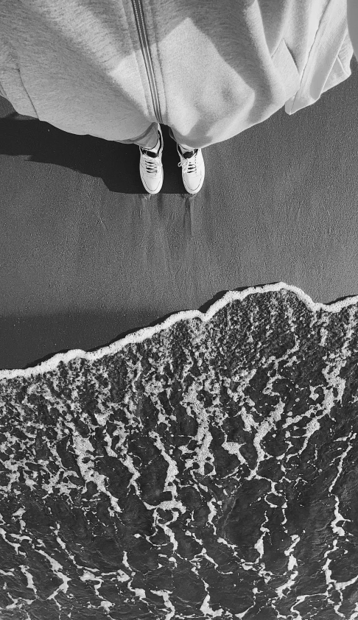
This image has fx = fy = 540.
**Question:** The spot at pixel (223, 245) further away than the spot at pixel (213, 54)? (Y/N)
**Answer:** Y

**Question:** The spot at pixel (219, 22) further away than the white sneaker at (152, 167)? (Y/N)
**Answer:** N

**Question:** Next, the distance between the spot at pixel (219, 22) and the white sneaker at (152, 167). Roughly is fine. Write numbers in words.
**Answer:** one hundred seven centimetres

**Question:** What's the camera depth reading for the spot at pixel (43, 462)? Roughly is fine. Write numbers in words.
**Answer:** two hundred twenty-three centimetres

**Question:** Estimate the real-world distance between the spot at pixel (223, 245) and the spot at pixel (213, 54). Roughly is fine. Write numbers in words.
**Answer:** one hundred fifteen centimetres

